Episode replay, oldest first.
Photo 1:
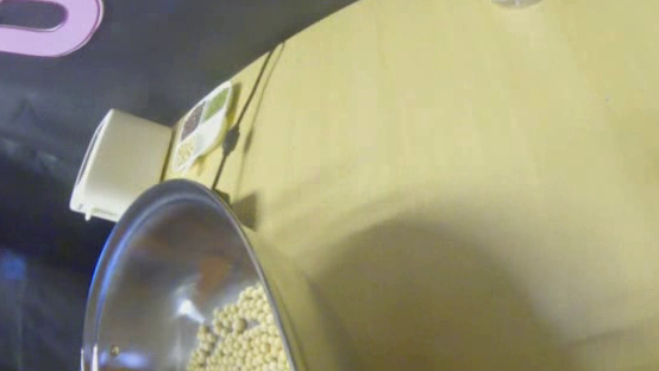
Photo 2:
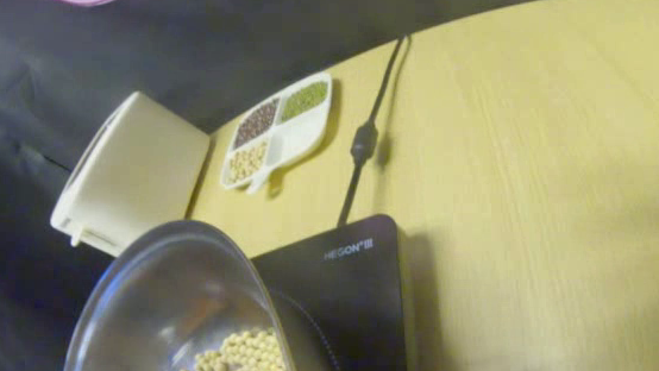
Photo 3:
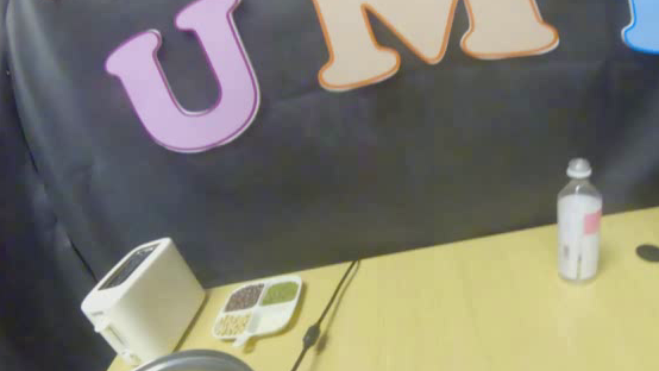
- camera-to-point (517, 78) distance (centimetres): 50.9
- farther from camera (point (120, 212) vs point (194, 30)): point (120, 212)
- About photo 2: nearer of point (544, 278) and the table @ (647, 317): table @ (647, 317)
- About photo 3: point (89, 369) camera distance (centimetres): 71.7
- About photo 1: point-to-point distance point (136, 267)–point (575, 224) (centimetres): 26.5
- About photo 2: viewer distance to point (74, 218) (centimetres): 40.2
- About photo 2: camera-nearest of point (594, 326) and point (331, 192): point (594, 326)
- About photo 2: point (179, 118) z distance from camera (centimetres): 54.6
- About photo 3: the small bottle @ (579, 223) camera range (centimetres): 40.9
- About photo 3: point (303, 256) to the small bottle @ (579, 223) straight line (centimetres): 46.9
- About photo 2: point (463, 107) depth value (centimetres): 31.3
